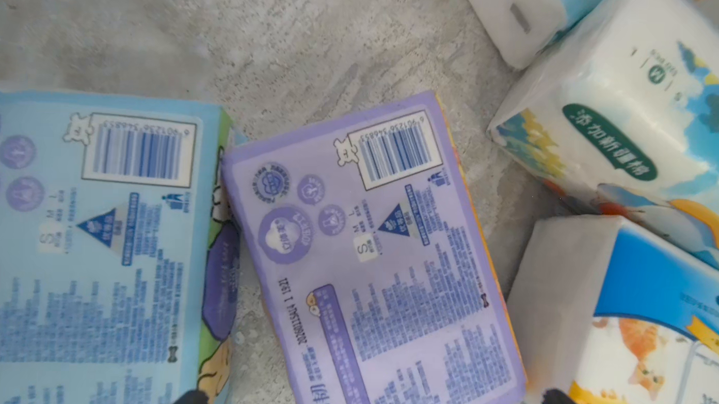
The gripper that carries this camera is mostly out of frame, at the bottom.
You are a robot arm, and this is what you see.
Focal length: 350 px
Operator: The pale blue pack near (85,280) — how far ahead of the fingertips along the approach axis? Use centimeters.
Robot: 3.8 cm along the approach axis.
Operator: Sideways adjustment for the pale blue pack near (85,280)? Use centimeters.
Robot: For the pale blue pack near (85,280): 10.5 cm to the left.
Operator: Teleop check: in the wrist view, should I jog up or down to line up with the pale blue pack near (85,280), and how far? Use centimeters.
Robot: Approximately 0.9 cm up.
